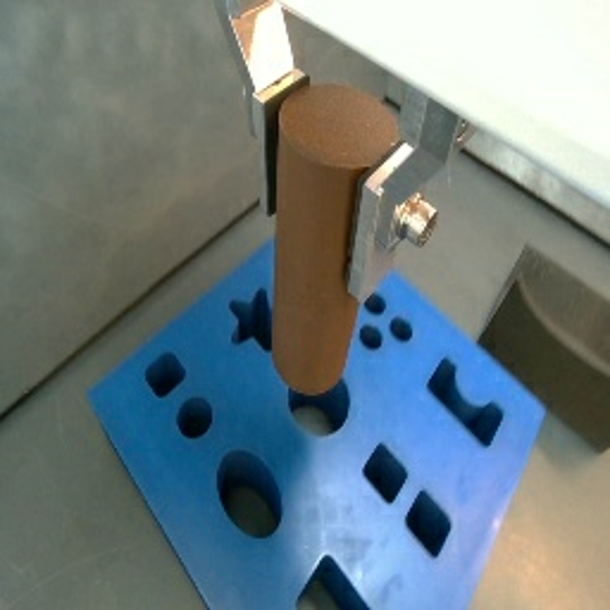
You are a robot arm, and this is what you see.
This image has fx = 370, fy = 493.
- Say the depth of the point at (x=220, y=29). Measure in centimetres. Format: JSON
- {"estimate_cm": 38.0}
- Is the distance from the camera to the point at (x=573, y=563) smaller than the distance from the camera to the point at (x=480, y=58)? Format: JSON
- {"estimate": false}
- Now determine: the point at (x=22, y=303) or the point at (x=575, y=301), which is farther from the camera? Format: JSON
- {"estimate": "point at (x=575, y=301)"}
